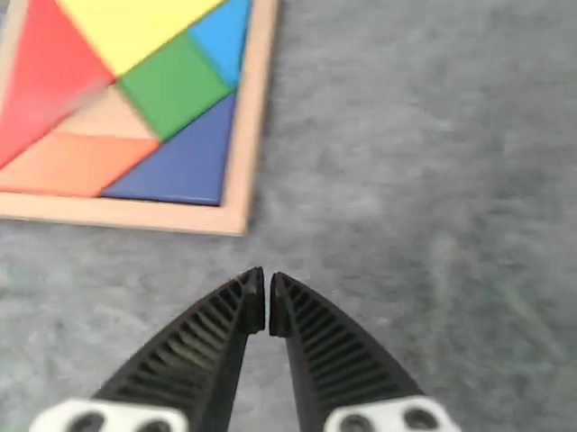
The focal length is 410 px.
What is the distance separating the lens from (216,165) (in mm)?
169

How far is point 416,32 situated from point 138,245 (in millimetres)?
146

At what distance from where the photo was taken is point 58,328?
16.8cm

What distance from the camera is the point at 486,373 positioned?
14.7 centimetres

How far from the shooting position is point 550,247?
0.495 ft

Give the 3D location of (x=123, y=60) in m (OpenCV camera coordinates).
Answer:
(-0.072, -0.067, 0.184)

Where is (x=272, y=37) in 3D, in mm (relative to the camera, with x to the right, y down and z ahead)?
(-5, -76, 178)

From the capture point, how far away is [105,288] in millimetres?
169

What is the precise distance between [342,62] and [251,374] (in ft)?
0.431

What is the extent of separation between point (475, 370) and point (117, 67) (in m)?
0.191

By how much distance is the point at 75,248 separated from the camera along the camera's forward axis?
0.173 metres

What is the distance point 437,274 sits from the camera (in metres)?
0.154

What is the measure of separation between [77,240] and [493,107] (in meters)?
0.178

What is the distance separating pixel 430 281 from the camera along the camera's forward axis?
154 millimetres

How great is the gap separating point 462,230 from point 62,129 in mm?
172

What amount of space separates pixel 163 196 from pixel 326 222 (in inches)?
2.67

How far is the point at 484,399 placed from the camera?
0.145 metres

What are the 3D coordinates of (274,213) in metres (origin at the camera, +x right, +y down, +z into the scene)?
(-0.004, 0.001, 0.166)
